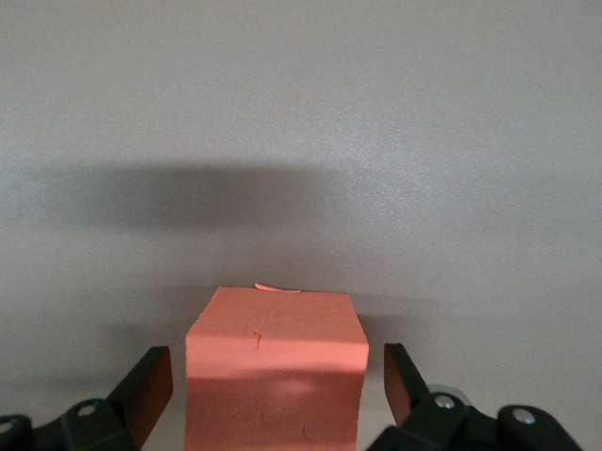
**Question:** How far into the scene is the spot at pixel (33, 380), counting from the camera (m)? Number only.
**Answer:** 0.168

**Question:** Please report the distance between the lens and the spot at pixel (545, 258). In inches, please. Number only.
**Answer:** 6.8

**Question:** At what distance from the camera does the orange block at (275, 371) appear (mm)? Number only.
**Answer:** 122

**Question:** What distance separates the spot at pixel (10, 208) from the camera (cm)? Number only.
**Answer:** 16.1

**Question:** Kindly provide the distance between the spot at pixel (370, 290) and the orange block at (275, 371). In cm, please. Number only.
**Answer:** 6.6

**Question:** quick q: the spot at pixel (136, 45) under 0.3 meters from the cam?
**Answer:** Yes.

